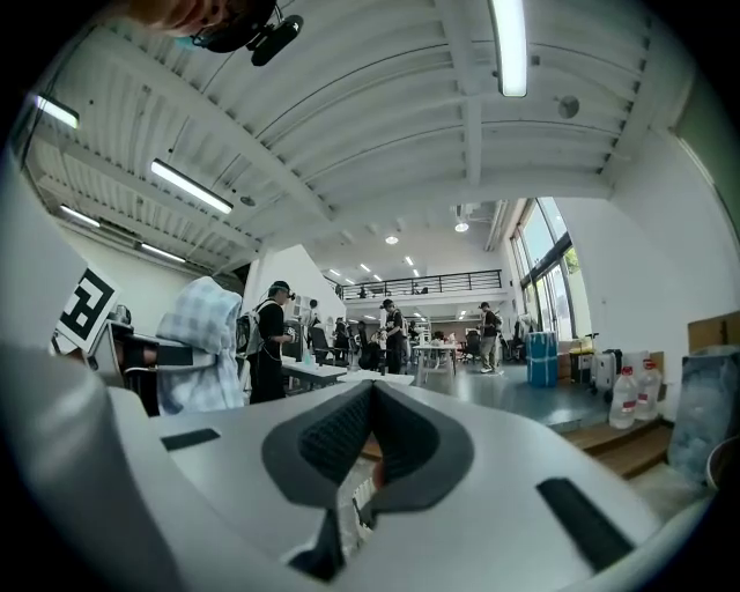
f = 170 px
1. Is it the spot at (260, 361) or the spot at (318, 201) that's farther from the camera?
the spot at (318, 201)
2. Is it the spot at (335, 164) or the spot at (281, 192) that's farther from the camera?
the spot at (281, 192)
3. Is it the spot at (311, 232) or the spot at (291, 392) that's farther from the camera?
the spot at (311, 232)
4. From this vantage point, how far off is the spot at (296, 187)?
roughly 6.0 ft
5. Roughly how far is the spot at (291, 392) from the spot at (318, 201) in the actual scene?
roughly 8.3 ft
